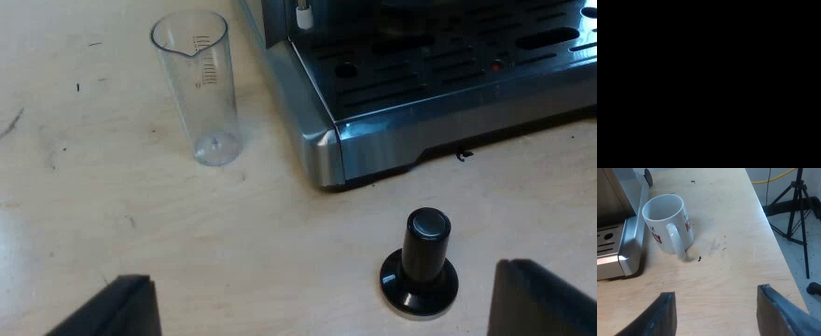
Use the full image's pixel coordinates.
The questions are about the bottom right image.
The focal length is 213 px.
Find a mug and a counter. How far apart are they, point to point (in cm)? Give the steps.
Mug: pixel (667, 224), depth ≈ 39.6 cm
Counter: pixel (737, 266), depth ≈ 41.8 cm
Offset across the image ≈ 15.4 cm
Depth offset = 41.8 - 39.6 = 2.2 cm
Distance = √(offset across the image² + depth offset²) = √(15.4² + 2.2²) = 15.6 cm
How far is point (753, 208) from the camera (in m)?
0.523
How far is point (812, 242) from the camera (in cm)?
138.2
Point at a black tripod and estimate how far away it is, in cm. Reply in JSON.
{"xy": [799, 185], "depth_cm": 109.7}
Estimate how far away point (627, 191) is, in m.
0.457
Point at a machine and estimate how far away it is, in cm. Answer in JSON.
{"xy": [618, 252], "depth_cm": 40.4}
